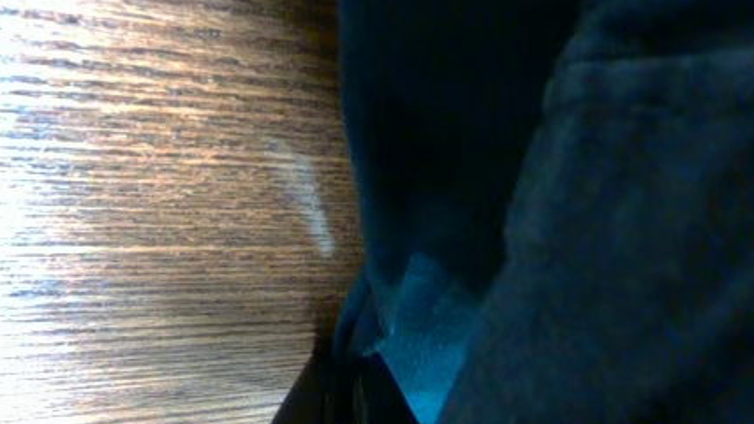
Distance from the claw tips to the navy cloth @ [628, 21] is estimated at 6.8 cm.
